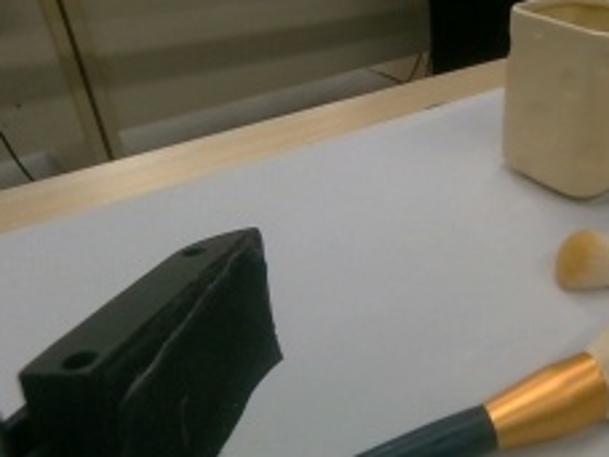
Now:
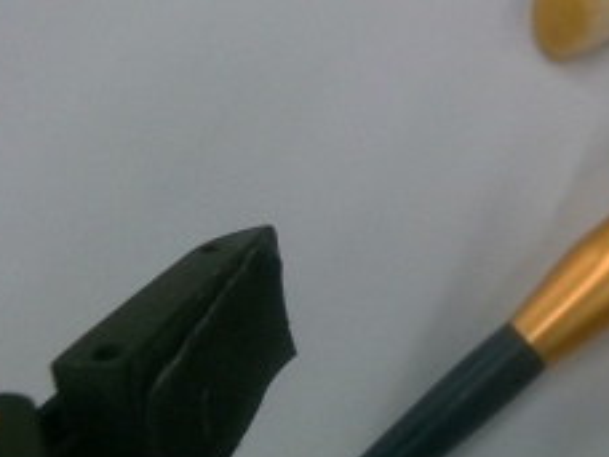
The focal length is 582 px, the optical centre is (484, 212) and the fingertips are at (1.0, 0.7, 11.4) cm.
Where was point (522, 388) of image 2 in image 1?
[476, 456]
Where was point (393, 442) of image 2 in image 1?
out of view
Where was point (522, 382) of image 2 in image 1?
[477, 449]
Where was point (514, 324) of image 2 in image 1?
[484, 405]
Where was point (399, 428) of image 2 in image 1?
[374, 450]
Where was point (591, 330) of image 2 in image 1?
[539, 433]
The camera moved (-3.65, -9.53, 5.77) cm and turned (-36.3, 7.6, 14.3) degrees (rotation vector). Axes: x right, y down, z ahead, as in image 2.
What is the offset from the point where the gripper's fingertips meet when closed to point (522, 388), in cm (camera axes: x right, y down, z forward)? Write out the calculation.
Match in image 1: (476, 456)
Lens distortion: small
Corrected for the turn = (476, 456) rotated by (36.3, -7.6, -14.3) degrees = (411, 80)
Shift in y = 80 − 388 = -308 px
Pixels from centre = 80 − 212 = -132 px
Depth = (focal length × move down − pixels from centre × move ahead) / shift = (582 × (-9.53) − (-132) × 5.77) / (-308) = (-5546.46 − (-761.64)) / (-308) = -4784.82 / (-308) = 15.5 cm
Right of the camera = (x − centre x) × depth / focal length = (522 − 484) × 15.5 / 582 = 1.0 cm
Down from the camera = (y − centre y) × depth / focal length = (388 − 212) × 15.5 / 582 = 4.7 cm
From the fingertips = (right, down, depth) − fingertips = (1.0, 4.7, 15.5) − (1.0, 0.7, 11.4) = (0.0, 4.0, 4.1) cm
Between the fingers? no
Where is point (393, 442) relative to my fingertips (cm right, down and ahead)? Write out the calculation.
Match in image 1: out of view, so can't triangulate
Estimated depth ≈ 14.8 cm
Right of the camera = (x − centre x) × depth / focal length = (393 − 484) × 14.8 / 582 = -2.3 cm
Down from the camera = (y − centre y) × depth / focal length = (442 − 212) × 14.8 / 582 = 5.8 cm
From the fingertips = (right, down, depth) − fingertips = (-2.3, 5.8, 14.8) − (1.0, 0.7, 11.4) = (-3.3, 5.1, 3.4) cm
Between the fingers? no
